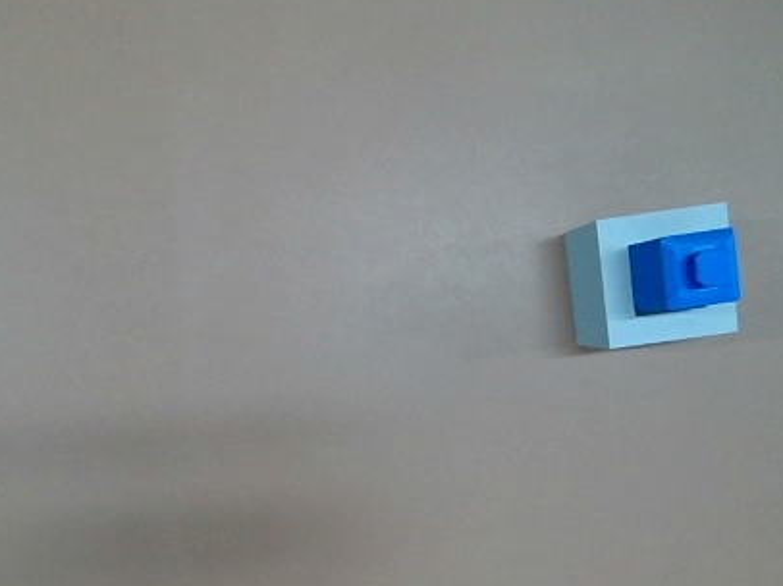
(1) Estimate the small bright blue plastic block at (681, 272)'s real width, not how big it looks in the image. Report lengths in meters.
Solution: 0.044 m
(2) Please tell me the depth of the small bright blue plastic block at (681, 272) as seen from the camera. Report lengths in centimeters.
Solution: 45.7 cm
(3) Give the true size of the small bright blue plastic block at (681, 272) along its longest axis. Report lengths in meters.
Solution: 0.069 m
